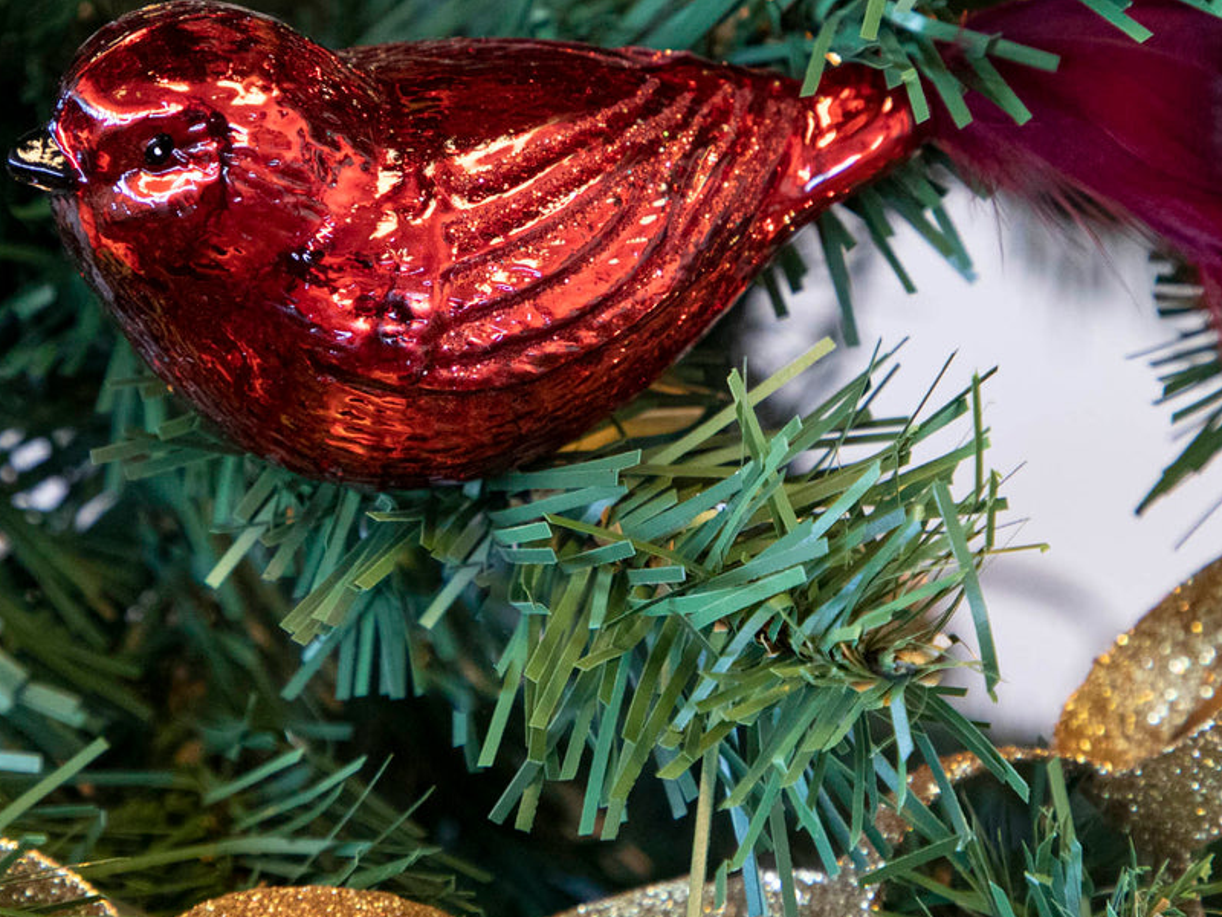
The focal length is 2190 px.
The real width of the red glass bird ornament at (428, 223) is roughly 0.04 metres.
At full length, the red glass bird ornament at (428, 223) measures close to 0.09 metres.
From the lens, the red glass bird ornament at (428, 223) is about 0.22 metres away.
